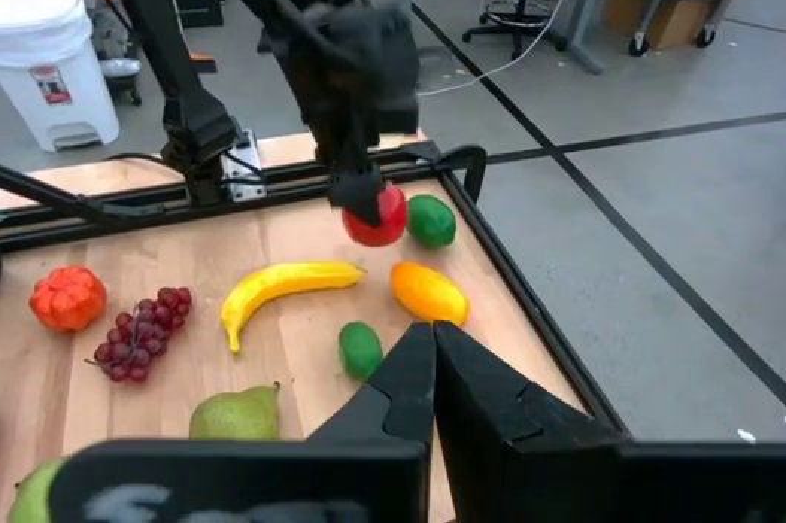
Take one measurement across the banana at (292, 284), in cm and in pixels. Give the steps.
True size ≈ 15.4 cm
Edges: (224, 325), (332, 261)
Size in pixels = √((332 − 224)² + (325 − 261)²) = 126 px
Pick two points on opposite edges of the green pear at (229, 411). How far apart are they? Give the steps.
True size ≈ 7.5 cm
Edges: (194, 411), (276, 411)
Size in pixels = 276 − 194 = 82 px
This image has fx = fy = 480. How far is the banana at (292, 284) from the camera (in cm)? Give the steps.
Distance from the camera = focal length × true size / size in pixels = 480 × 15.4 / 126 = 58.7 cm
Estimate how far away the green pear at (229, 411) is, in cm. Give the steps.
Distance from the camera = focal length × true size / size in pixels = 480 × 7.5 / 82 = 43.9 cm
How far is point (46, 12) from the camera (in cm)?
179.9
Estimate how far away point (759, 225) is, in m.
2.051
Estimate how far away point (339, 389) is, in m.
0.533
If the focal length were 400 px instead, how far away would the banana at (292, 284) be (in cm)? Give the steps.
Distance from the camera = focal length × true size / size in pixels = 400 × 15.4 / 126 = 48.9 cm
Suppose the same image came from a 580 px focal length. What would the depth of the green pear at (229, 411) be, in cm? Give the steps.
Distance from the camera = focal length × true size / size in pixels = 580 × 7.5 / 82 = 53.0 cm
